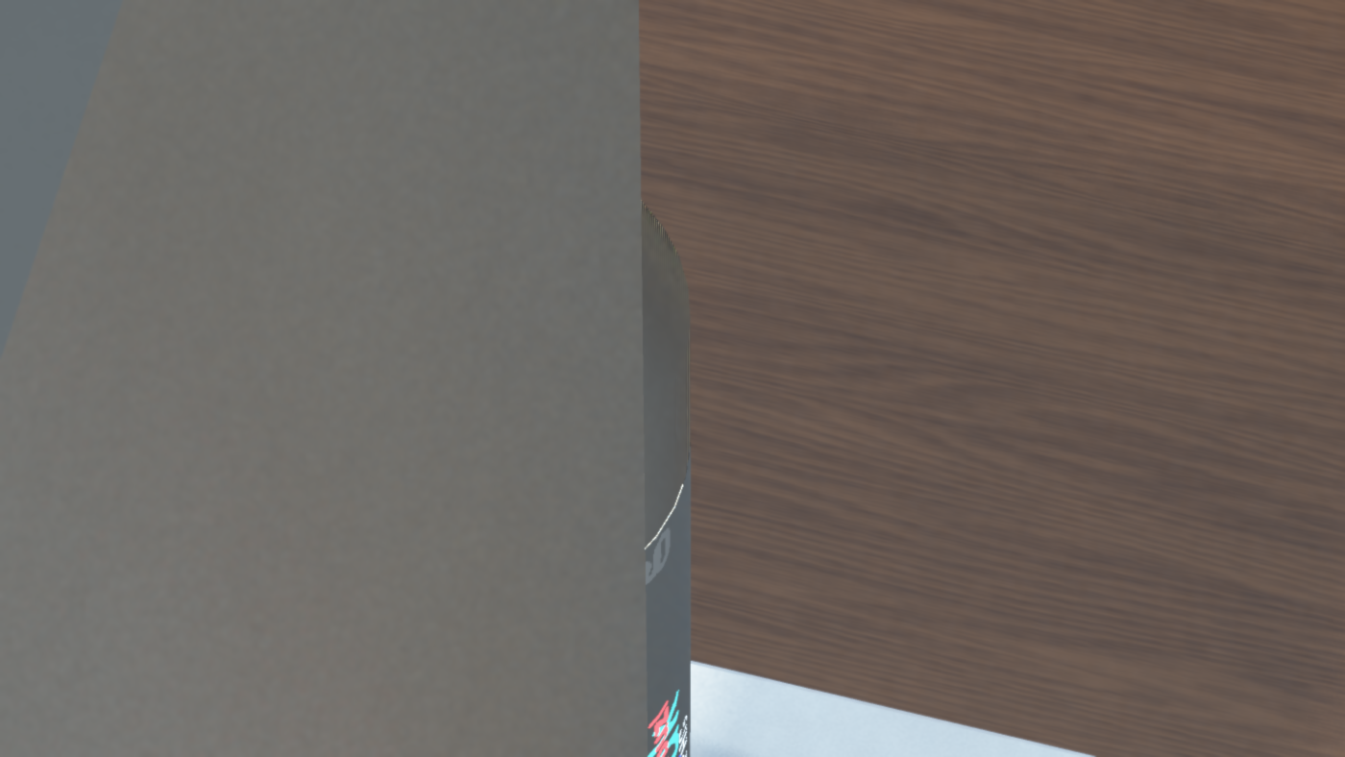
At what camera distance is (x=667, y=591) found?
85.2 cm

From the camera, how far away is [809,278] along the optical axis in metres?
1.87

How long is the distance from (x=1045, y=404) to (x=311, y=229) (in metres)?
1.39

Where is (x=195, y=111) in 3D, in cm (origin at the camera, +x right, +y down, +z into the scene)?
(-3.9, -2.2, 40.1)

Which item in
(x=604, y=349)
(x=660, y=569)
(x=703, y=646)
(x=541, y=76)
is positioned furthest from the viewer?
(x=703, y=646)

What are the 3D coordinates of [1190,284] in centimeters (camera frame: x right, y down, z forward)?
(19.6, -3.5, 186.9)

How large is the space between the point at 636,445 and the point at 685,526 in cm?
12.4

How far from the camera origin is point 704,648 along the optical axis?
177.1 cm

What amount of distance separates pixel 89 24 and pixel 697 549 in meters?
1.43

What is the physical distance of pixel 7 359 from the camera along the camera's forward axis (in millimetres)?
352

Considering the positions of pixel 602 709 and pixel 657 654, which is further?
pixel 657 654

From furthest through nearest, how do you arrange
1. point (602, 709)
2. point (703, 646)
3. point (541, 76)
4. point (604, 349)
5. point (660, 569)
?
point (703, 646), point (660, 569), point (602, 709), point (604, 349), point (541, 76)

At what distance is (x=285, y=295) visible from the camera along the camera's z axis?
0.45 metres

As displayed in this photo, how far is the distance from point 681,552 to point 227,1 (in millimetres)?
453

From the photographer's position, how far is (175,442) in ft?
1.35

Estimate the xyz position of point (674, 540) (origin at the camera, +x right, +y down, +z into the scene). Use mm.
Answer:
(0, 28, 844)

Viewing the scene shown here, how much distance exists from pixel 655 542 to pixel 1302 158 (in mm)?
1106

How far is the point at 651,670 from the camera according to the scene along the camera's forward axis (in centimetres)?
86.3

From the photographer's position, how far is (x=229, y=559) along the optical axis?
0.44 m

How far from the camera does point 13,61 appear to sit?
0.37 metres

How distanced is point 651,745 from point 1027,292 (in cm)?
99.9

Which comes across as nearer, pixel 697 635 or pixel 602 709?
pixel 602 709
